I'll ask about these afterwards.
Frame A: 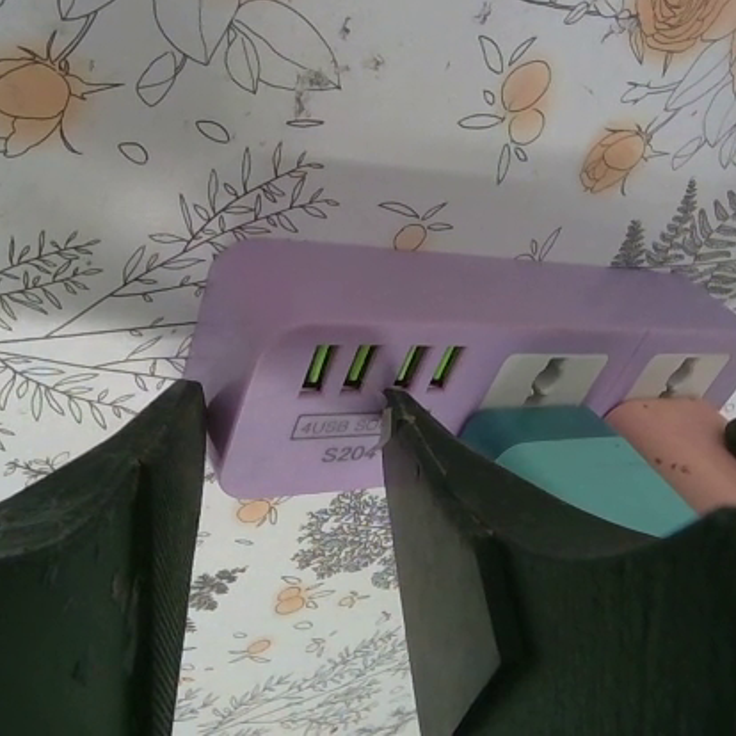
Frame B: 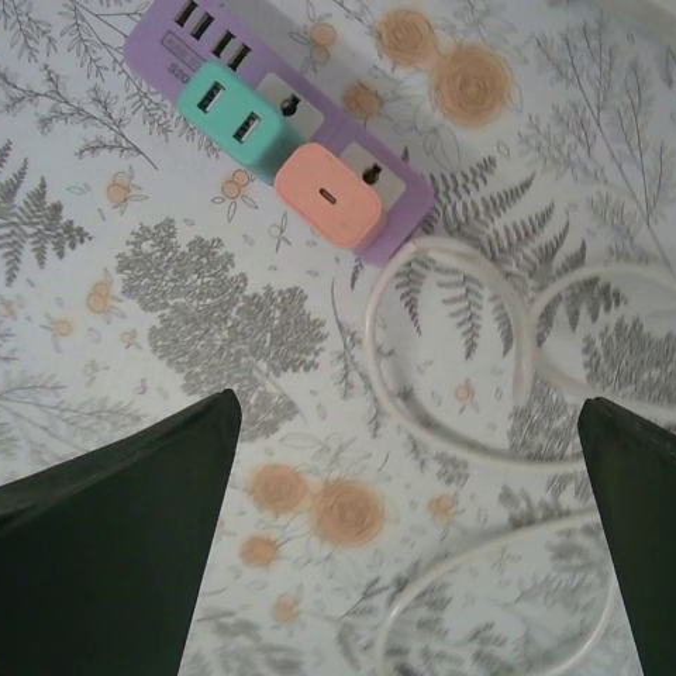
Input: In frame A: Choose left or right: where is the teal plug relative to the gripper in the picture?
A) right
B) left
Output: A) right
